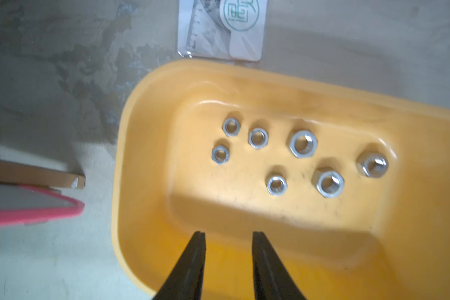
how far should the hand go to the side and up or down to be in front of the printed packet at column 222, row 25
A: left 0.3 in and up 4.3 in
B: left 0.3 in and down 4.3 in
A
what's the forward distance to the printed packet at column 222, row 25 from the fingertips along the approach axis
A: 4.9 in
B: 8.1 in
A
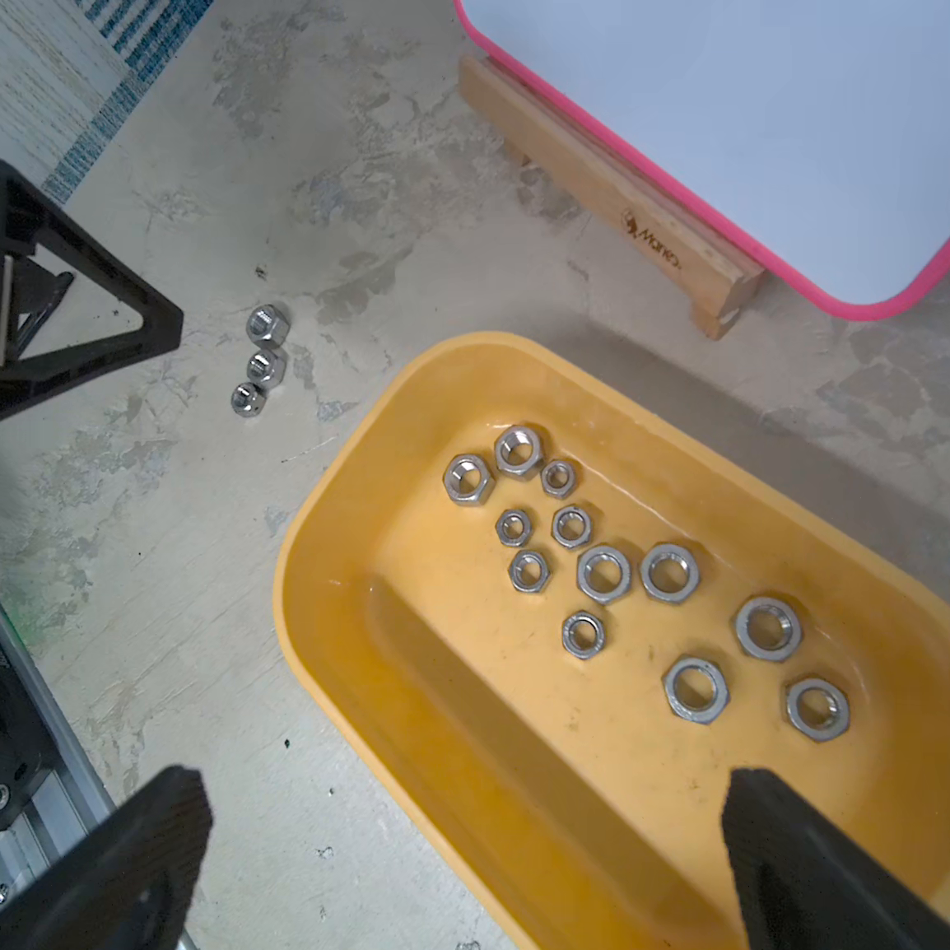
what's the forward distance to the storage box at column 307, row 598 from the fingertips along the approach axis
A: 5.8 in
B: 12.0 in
A
